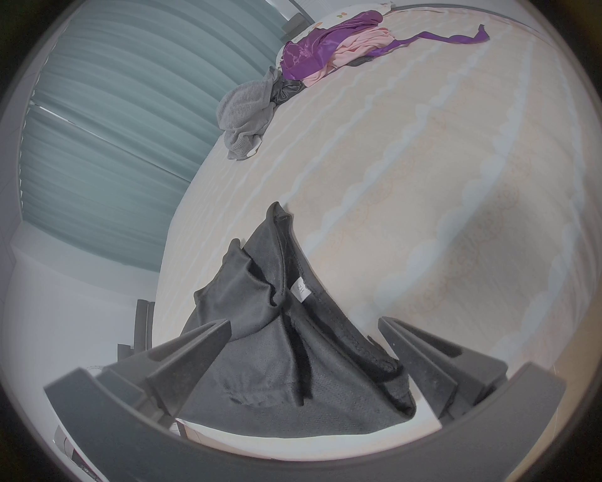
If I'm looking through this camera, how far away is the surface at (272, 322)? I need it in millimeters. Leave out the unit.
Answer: 129
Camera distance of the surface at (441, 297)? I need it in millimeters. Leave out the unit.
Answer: 72
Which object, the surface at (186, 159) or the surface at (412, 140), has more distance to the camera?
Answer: surface at (186, 159)
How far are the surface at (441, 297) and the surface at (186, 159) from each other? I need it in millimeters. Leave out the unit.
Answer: 1800
